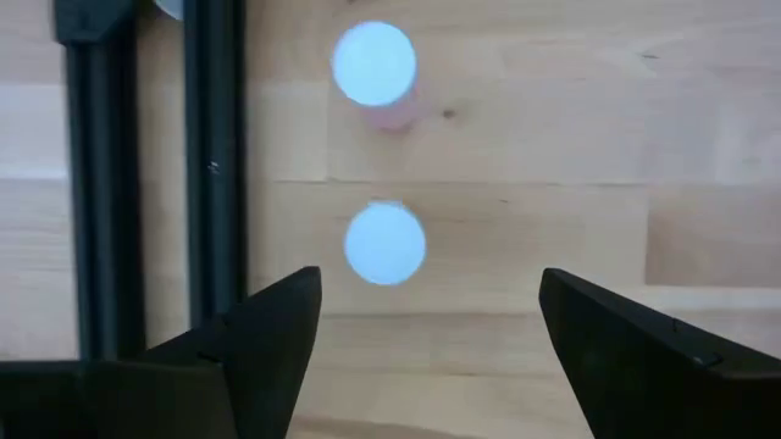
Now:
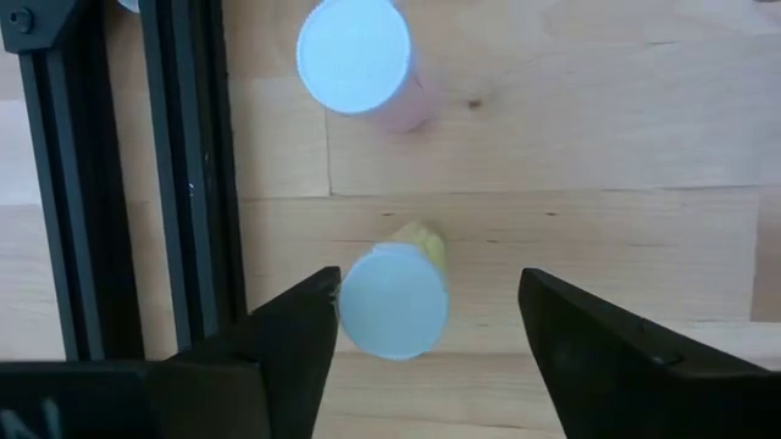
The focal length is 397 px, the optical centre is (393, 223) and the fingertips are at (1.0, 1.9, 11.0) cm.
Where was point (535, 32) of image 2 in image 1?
[496, 63]
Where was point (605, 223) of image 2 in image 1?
[544, 209]
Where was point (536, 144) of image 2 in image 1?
[494, 147]
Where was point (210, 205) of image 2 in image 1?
[228, 183]
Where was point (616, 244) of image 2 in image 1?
[552, 225]
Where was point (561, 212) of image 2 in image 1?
[511, 200]
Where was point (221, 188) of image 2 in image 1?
[238, 171]
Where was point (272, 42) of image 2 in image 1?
[288, 55]
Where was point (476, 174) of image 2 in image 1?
[448, 168]
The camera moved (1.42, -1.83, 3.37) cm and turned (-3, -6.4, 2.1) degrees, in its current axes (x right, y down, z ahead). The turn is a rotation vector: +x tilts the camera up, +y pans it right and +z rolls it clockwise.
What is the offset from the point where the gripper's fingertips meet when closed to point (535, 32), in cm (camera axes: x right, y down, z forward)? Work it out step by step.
Match in image 1: (496, 63)
Lens distortion: small
Corrected for the turn = (496, 63) rotated by (3, 6.4, -2.1) degrees = (541, 27)
Shift in x = 541 - 535 = 6 px, too small to triangulate
Depth by eye ~ 13.1 cm
Right of the camera = (x - centre x) * depth / focal length = (535 - 393) * 13.1 / 397 = 4.7 cm
Down from the camera = (y - centre y) * depth / focal length = (32 - 223) * 13.1 / 397 = -6.3 cm
From the fingertips = (right, down, depth) - fingertips = (4.7, -6.3, 13.1) - (1.0, 1.9, 11.0) = (3.7, -8.2, 2.1) cm
If I closed now, would that point be between the fingertips? no
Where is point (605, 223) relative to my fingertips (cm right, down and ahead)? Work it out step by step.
Match in image 1: (544, 209)
Lens distortion: small
Corrected for the turn = (544, 209) rotated by (3, 6.4, -2.1) degrees = (597, 180)
Shift in y = 180 - 223 = -43 px
Pixels from centre = 180 - 223 = -43 px
Depth = (focal length * move down - pixels from centre * move ahead) / shift = (397 * (-1.83) - (-43) * 3.37) / (-43) = (-726.51 - (-144.91)) / (-43) = -581.6 / (-43) = 13.5 cm
Right of the camera = (x - centre x) * depth / focal length = (605 - 393) * 13.5 / 397 = 7.2 cm
Down from the camera = (y - centre y) * depth / focal length = (223 - 223) * 13.5 / 397 = 0.0 cm
From the fingertips = (right, down, depth) - fingertips = (7.2, 0.0, 13.5) - (1.0, 1.9, 11.0) = (6.2, -1.9, 2.5) cm
If I closed now, would that point be between the fingertips? no
